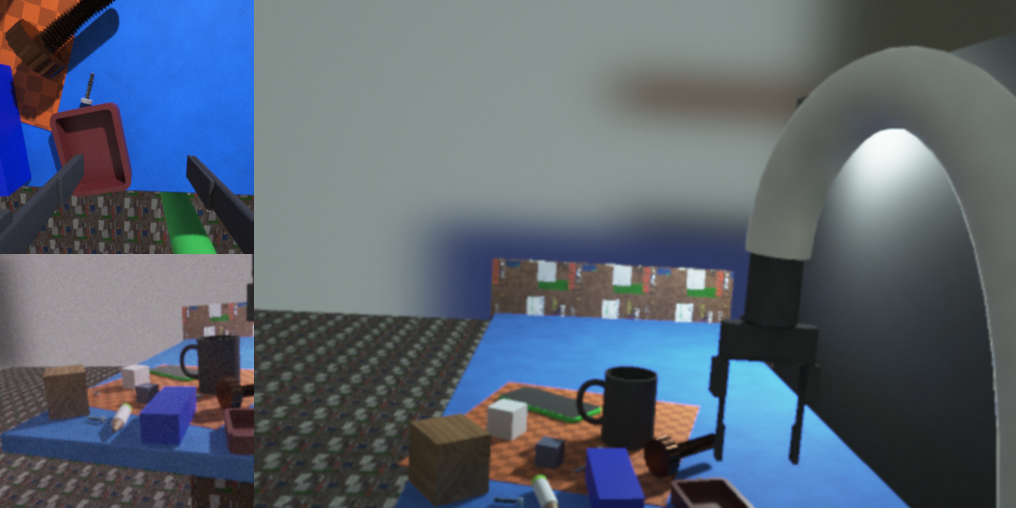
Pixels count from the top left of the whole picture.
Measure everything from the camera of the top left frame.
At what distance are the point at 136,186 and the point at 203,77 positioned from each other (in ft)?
0.462

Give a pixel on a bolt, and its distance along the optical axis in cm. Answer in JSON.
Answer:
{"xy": [88, 91], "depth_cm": 17.5}

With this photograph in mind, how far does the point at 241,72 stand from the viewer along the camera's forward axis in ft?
0.555

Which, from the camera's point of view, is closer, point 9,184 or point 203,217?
point 9,184

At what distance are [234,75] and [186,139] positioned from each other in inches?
3.18

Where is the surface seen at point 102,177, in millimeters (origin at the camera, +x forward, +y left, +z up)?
(198, 28, -59)

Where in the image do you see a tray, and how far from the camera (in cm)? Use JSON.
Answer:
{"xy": [95, 147], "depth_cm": 19.2}

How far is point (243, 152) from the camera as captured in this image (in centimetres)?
18.4

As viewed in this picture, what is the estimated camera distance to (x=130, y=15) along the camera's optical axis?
0.166 meters

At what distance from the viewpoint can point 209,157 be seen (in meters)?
0.188

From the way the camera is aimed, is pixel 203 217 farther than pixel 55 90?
Yes

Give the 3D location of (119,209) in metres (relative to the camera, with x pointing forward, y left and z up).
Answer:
(1.136, 0.050, -0.549)

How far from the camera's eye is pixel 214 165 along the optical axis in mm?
189

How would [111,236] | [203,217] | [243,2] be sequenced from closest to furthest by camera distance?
[243,2] < [203,217] < [111,236]

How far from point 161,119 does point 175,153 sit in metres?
0.041

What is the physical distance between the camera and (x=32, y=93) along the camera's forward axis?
187 mm

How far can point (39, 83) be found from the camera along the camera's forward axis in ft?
0.605

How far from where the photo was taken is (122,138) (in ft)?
0.554

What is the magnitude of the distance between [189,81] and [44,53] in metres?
0.136
